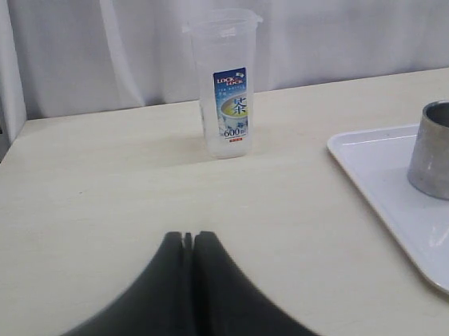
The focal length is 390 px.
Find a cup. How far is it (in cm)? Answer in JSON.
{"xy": [431, 171], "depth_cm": 40.1}
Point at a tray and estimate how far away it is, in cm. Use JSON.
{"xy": [374, 157], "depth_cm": 47.7}
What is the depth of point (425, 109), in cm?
40.5
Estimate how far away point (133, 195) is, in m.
0.463
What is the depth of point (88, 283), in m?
0.356
